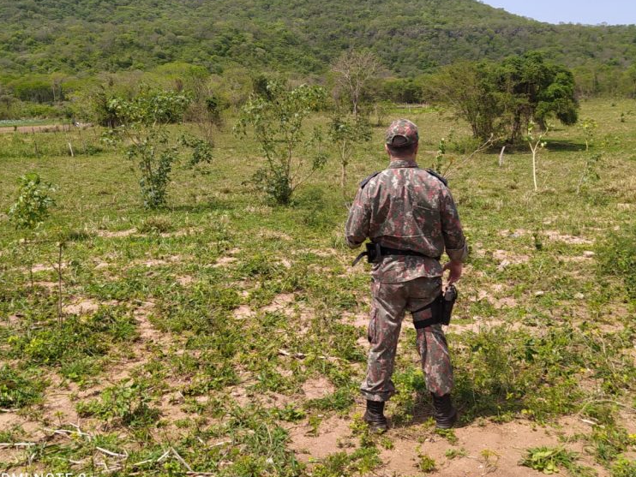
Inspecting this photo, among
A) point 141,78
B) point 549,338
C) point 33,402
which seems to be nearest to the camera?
point 33,402

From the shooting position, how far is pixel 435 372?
385cm

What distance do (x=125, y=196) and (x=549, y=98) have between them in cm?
1927

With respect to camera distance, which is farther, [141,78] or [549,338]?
[141,78]

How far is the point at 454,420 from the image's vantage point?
4.03 metres

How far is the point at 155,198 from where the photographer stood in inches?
515

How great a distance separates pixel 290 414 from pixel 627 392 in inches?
113

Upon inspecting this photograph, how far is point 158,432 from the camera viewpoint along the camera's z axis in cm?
407

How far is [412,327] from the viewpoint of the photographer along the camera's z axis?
6.01 meters

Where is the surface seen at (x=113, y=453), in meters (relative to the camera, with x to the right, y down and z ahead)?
(-1.41, 1.49, 3.74)

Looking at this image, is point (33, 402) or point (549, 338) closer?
point (33, 402)

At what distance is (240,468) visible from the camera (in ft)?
11.5

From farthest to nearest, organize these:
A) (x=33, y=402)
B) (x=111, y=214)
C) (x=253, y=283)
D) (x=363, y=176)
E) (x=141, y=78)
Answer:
(x=141, y=78)
(x=363, y=176)
(x=111, y=214)
(x=253, y=283)
(x=33, y=402)

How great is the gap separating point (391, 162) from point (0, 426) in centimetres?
362

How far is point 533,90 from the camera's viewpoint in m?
24.0

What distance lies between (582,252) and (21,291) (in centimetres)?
832

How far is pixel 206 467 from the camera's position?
11.8ft

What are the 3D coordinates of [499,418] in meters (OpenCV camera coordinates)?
(1.44, 1.42, 4.06)

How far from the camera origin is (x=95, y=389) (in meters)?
4.72

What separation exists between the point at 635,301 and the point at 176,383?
5440 millimetres

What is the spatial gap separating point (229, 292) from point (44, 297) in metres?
2.31

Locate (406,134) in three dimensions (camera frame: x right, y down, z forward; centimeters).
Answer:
(66, -77, 373)

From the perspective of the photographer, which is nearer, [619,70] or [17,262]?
[17,262]
